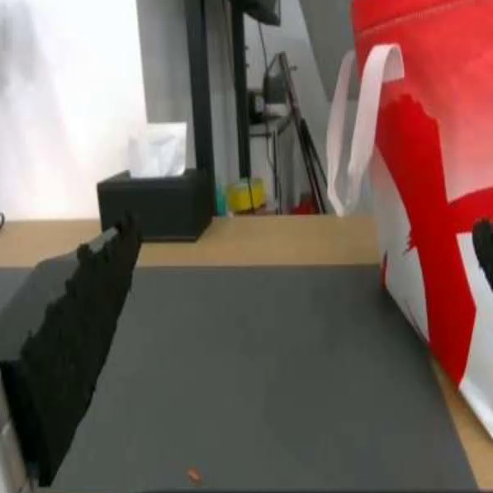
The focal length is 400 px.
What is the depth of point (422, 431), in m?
0.342
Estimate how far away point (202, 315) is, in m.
0.534
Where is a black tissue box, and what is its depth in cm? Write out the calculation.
Pixel: (172, 207)
Edges: (99, 208), (213, 204)
Apparent size = sqrt((213 - 99)^2 + (208 - 204)^2) = 114 px
Physical size ≈ 22.9 cm
Depth = focal length * physical size / apparent size = 400 * 22.9 / 114 = 80.4 cm
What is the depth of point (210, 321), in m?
0.516
